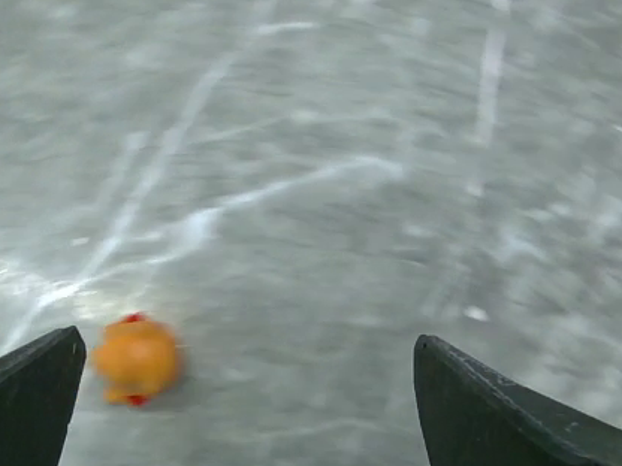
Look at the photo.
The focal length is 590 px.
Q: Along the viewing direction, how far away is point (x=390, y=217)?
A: Roughly 25.4 cm.
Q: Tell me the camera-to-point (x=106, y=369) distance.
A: Point (x=106, y=369) sits about 17.3 cm away.
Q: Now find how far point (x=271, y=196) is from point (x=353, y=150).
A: About 4.3 cm, straight-line.
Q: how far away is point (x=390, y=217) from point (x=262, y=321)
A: Somewhere around 7.2 cm.
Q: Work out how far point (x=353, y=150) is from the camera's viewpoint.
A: 25.9 cm from the camera.
